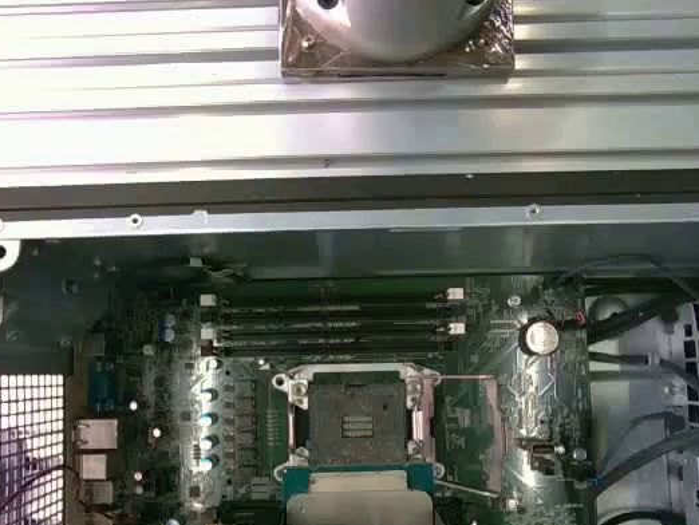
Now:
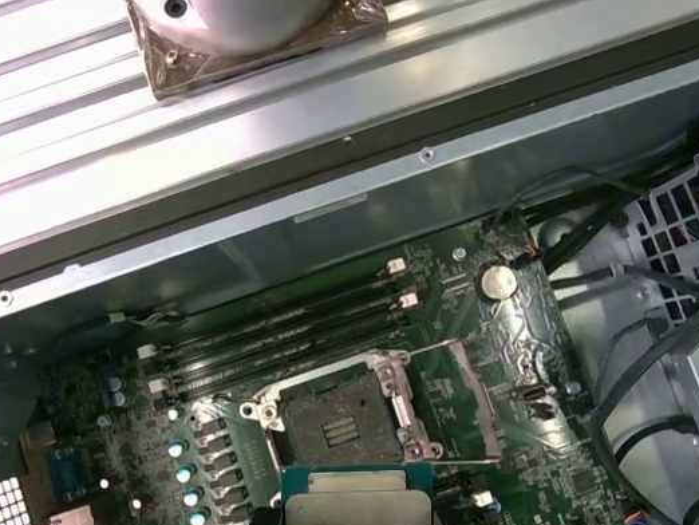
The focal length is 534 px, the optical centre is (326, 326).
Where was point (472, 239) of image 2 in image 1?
[529, 290]
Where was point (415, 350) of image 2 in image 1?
[448, 375]
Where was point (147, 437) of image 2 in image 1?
[183, 377]
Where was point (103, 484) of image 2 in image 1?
[133, 406]
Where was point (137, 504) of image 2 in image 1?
[157, 433]
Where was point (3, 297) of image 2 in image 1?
[134, 220]
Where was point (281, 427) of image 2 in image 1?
[305, 406]
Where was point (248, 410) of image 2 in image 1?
[280, 381]
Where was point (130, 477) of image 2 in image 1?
[156, 407]
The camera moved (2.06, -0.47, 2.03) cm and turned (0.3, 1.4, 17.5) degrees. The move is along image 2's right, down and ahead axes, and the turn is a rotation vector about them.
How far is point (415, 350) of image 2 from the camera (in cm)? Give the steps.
In image 1: (448, 375)
Lens distortion: small
With the camera's turn undone = (448, 375) rotated by (-0.3, -1.4, -17.5) degrees = (444, 341)
Shift in x = 444 - 415 = 29 px
Pixels from centre = 444 - 326 = 118 px
Depth = (focal length * move right - pixels from centre * move ahead) / shift = (534 * 2.06 - 118 * 2.03) / 29 = (1100.04 - 239.54) / 29 = 860.5 / 29 = 29.7 cm
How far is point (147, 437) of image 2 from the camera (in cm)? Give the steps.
In image 1: (183, 377)
Lens distortion: small
With the camera's turn undone = (183, 377) rotated by (-0.3, -1.4, -17.5) degrees = (192, 423)
Shift in x = 192 - 147 = 45 px
Pixels from centre = 192 - 326 = -134 px
Depth = (focal length * move right - pixels from centre * move ahead) / shift = (534 * 2.06 - (-134) * 2.03) / 45 = (1100.04 - (-272.02)) / 45 = 1372.06 / 45 = 30.5 cm
